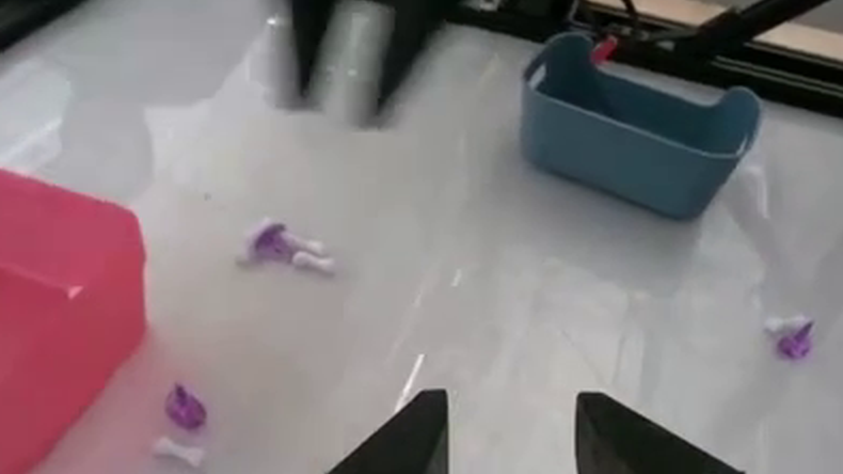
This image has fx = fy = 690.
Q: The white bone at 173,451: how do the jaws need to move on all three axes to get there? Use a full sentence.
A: Expressed in the hand's own frame, the displacement to the white bone at 173,451 is 0.135 m left, 0.113 m down and 0.169 m forward.
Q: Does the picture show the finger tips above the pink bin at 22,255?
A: No.
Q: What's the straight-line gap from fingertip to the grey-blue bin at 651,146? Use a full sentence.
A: The straight-line distance between the gripper tips and the grey-blue bin at 651,146 is 0.355 m.
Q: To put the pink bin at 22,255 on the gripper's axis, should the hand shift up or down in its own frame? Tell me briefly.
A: Move down.
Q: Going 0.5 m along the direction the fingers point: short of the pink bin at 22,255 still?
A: no
